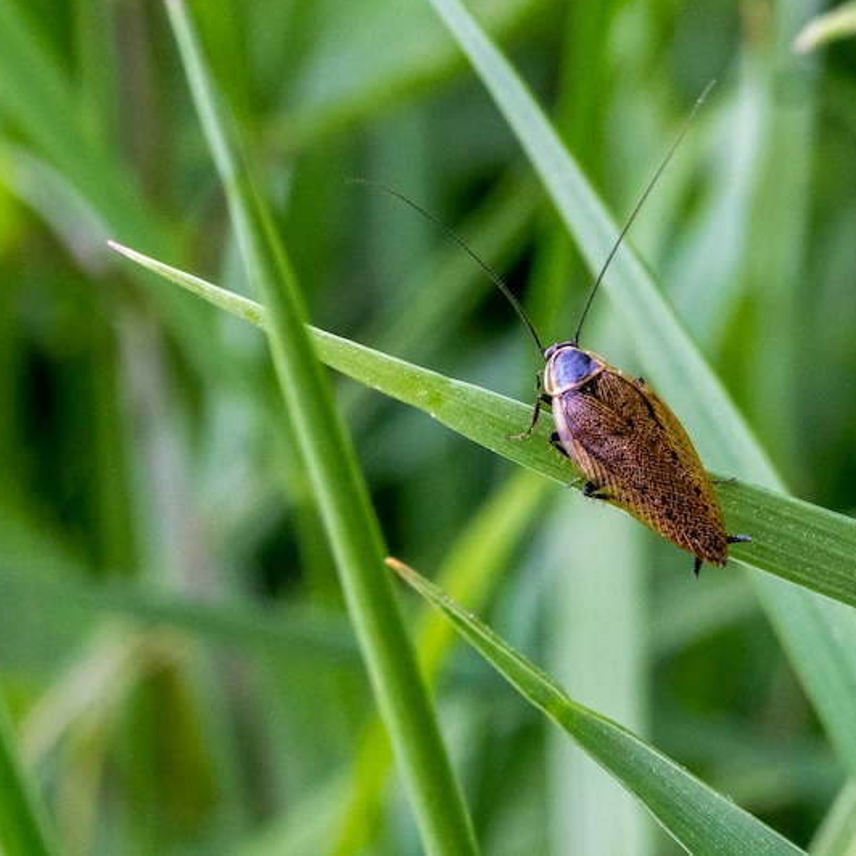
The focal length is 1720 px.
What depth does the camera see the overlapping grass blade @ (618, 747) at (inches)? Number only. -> 2.3
